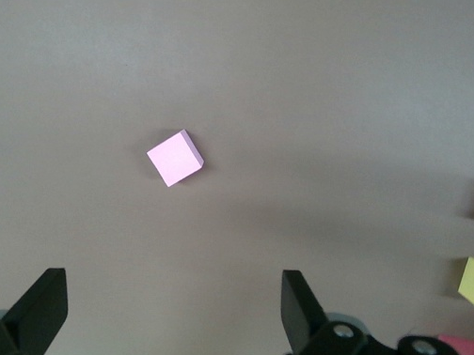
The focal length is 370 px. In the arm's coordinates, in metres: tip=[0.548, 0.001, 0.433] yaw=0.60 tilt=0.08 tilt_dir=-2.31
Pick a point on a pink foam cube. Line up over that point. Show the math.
Pink foam cube: pixel (176, 158)
Spot straight below the gripper: (211, 162)
Error right in the image: about -0.050 m
Error up in the image: about 0.016 m
Image right, in the arm's axes = (cos(yaw), sin(yaw)) = (cos(0.60), sin(0.60)) = (0.825, 0.565)
Image up, in the arm's axes = (-sin(yaw), cos(yaw)) = (-0.565, 0.825)
Move = error right * image right + error up * image up = -0.050 * (0.825, 0.565) + 0.016 * (-0.565, 0.825) = (-0.050, -0.015) m
New position = tip + move = (0.548, 0.001) + (-0.050, -0.015) = (0.498, -0.014) m
Length of the move = sqrt((-0.050)^2 + (-0.015)^2) = 0.052 m
Lined up to begin with (within 0.02 m)? 0.052 >= 0.02, so no
